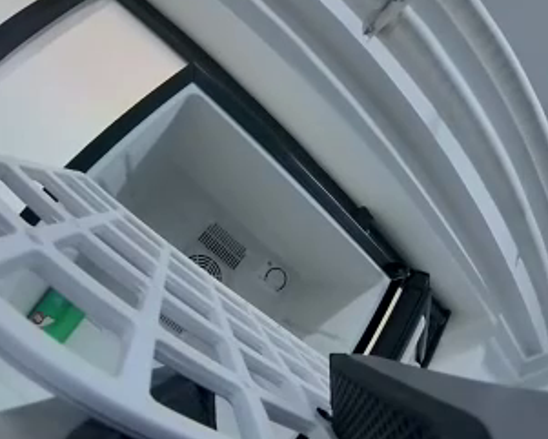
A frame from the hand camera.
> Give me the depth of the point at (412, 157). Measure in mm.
Around 1112 mm.
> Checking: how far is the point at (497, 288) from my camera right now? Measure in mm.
Close to 1342 mm.
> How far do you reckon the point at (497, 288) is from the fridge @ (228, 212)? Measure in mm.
~1694 mm
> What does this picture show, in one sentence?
It shows a tilted close-up view into an open fridge with a white interior, with a white grid rack in the foreground.
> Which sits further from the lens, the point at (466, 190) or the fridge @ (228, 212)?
The point at (466, 190) is the farther one.
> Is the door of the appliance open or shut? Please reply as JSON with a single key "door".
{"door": "open"}
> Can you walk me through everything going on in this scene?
The camera looks at a tilted angle into a white compartment with a vent, a round fan grille and a dial on its back wall. A white plastic grid rack stretches across the lower left, with a small green item visible through its gaps. Ribbed white door shelving curves along the upper right, and a dark textured gripper part pokes in at the bottom.
